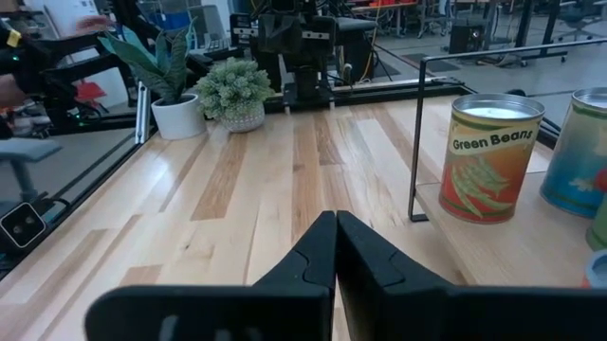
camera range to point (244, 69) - 58.5 cm
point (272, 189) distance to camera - 44.2 cm
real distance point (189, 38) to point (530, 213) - 61.0 cm
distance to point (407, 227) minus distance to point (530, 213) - 6.8 cm
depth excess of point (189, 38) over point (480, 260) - 35.3 cm
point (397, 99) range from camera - 72.3 cm
